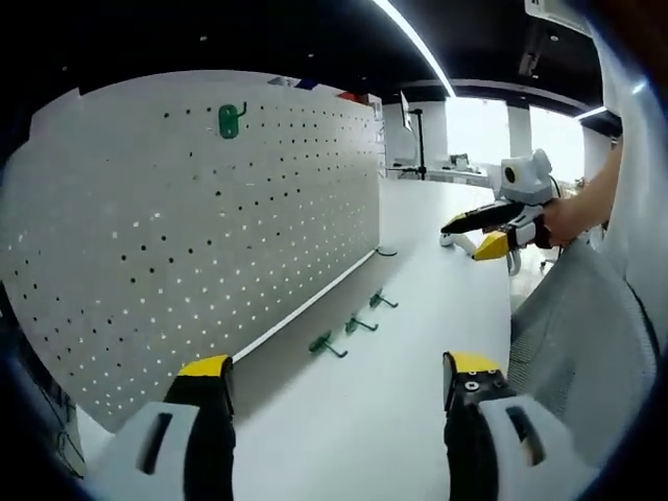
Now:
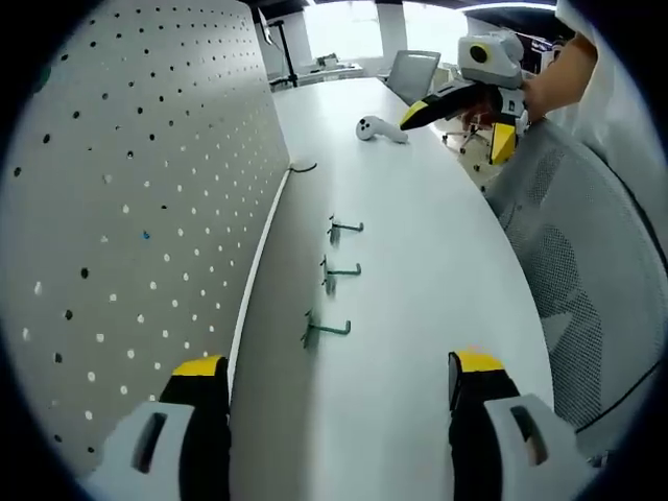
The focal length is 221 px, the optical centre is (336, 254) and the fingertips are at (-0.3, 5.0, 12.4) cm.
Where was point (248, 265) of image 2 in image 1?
[300, 302]
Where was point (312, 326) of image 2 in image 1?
[324, 343]
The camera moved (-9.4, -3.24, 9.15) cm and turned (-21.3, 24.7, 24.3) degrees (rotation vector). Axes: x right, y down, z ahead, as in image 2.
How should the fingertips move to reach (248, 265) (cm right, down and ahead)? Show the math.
Same point in image 1: (300, 302)
Lens distortion: too large to triangulate
Estimated depth ≈ 26.0 cm
Right of the camera ≈ -11.0 cm
Down from the camera ≈ 1.3 cm
Offset = (right, down, depth) − fingertips = (-11.0, 1.3, 26.0) − (-0.3, 5.0, 12.4) = (-10.7, -3.7, 13.6) cm
Would closing now pinch that exact spot? no
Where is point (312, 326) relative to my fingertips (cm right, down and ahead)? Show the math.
Same point in image 1: (324, 343)
Lens distortion: small
With the camera's turn undone = (324, 343) rotated by (21.3, -24.7, -24.3) degrees = (250, 279)
Shift in x = 250 − 312 = -62 px
Pixels from centre = 250 − 336 = -86 px
Depth = (focal length × move right − pixels from centre × move ahead) ÷ shift = (221 × (-9.4) − (-86) × 9.15) ÷ (-62) = (-2077.4 − (-786.9)) ÷ (-62) = -1290.5 ÷ (-62) = 20.8 cm
Right of the camera ≈ -2.4 cm
Down from the camera ≈ 7.0 cm
Offset = (right, down, depth) − fingertips = (-2.4, 7.0, 20.8) − (-0.3, 5.0, 12.4) = (-2.1, 2.0, 8.4) cm
Would closing now pinch that exact spot? no
